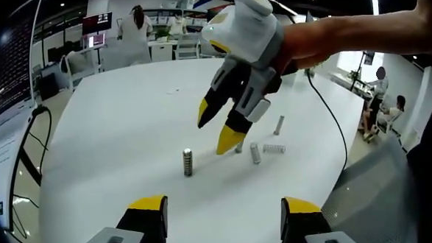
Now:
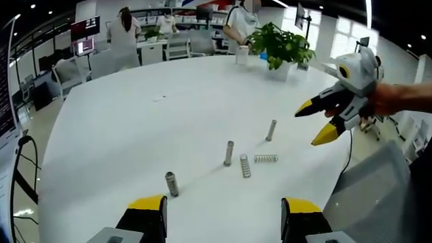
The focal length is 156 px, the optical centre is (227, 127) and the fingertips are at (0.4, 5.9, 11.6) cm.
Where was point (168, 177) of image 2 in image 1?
[185, 153]
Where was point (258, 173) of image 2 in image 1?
[267, 161]
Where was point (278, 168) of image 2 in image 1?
[285, 158]
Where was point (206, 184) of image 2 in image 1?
[218, 167]
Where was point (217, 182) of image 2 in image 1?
[227, 168]
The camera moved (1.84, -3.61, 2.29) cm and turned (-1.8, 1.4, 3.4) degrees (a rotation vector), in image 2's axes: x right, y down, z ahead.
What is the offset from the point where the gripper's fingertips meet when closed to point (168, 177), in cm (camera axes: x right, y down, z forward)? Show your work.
In image 1: (185, 153)
Lens distortion: too large to triangulate
Depth ≈ 21.1 cm
Right of the camera ≈ -8.7 cm
Down from the camera ≈ 7.3 cm
From the fingertips = (right, down, depth) - fingertips = (-8.7, 7.3, 21.1) - (0.4, 5.9, 11.6) = (-9.1, 1.4, 9.5) cm
Between the fingers? no
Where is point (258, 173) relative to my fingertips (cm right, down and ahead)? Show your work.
In image 1: (267, 161)
Lens distortion: small
Corrected for the turn = (267, 161) rotated by (1.8, -1.4, -3.4) degrees = (265, 153)
Parallax in y = 153 - 173 = -20 px
Pixels from centre = 153 - 127 = 26 px
Depth = (focal length * move down - pixels from centre * move ahead) / parallax = (156 * (-3.61) - 26 * 2.29) / (-20) = (-563.16 - 59.54) / (-20) = -622.7 / (-20) = 31.1 cm
Right of the camera ≈ 6.5 cm
Down from the camera ≈ 9.6 cm
From the fingertips = (right, down, depth) - fingertips = (6.5, 9.6, 31.1) - (0.4, 5.9, 11.6) = (6.1, 3.7, 19.5) cm
Between the fingers? no
